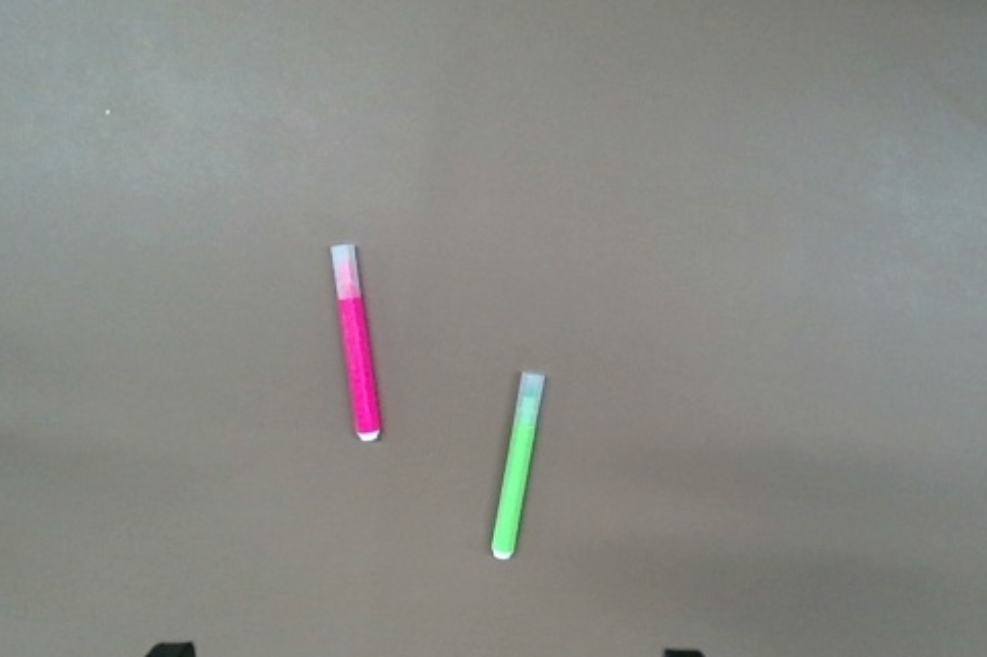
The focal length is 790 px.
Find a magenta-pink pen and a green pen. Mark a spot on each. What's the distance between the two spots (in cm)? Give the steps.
Magenta-pink pen: pixel (366, 407), depth ≈ 53.5 cm
Green pen: pixel (533, 382), depth ≈ 53.6 cm
Gap across the image ≈ 11.4 cm
Depth gap = 53.6 − 53.5 = 0.1 cm
Total distance = √(gap across the image² + depth gap²) = √(11.4² + 0.1²) = 11.4 cm
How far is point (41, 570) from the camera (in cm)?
56.6
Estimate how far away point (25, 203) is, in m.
0.53
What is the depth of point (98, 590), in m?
0.57
